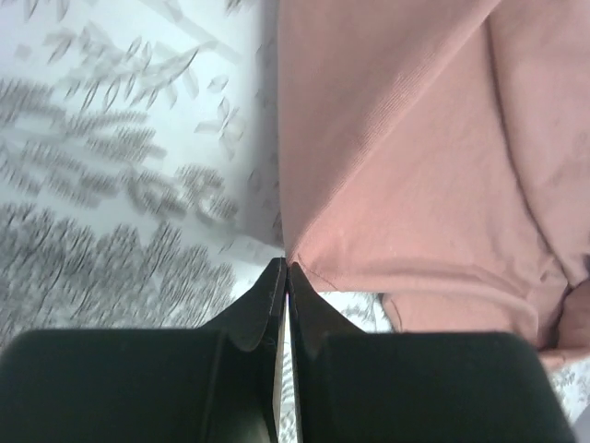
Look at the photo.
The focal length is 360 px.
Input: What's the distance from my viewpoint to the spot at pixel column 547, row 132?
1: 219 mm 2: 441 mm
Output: 1
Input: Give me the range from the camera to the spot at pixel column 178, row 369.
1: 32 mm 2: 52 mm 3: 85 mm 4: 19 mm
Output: 1
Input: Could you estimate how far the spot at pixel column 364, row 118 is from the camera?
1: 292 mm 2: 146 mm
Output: 2
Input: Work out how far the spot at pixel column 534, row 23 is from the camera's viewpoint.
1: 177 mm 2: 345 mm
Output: 1
